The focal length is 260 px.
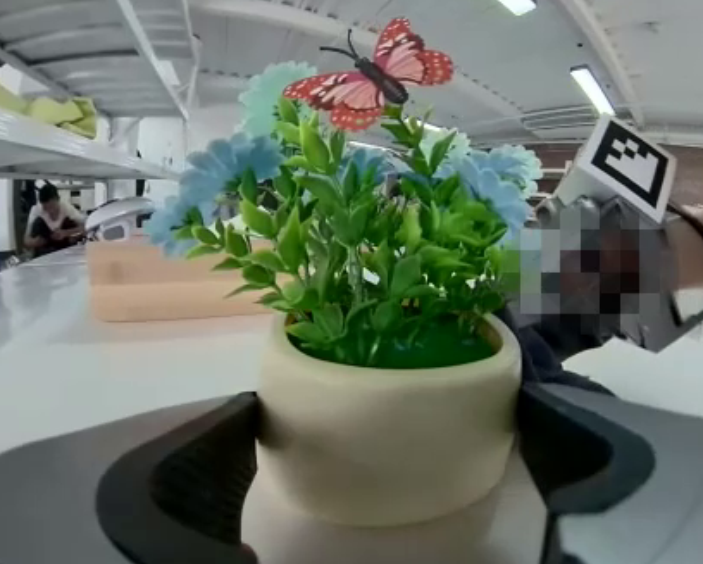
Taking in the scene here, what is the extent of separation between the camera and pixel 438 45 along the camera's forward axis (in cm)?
226.2

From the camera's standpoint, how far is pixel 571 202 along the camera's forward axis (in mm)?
154

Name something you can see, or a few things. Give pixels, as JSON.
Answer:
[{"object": "pink butterfly pick", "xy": [376, 75]}, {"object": "cream flower pot", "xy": [385, 404]}]

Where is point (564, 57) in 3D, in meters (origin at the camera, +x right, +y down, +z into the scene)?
(2.308, -2.519, 1.719)

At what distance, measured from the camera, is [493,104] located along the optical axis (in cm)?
317.7

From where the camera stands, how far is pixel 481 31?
181.7cm

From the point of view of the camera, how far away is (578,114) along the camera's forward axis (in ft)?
8.44

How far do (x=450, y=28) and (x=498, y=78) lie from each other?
1240mm

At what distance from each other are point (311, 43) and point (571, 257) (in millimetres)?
3904

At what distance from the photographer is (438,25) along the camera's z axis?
1.90 metres

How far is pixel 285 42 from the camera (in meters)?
2.55

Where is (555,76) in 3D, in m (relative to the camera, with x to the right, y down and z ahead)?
(2.533, -2.626, 2.127)

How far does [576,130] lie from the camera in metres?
2.90
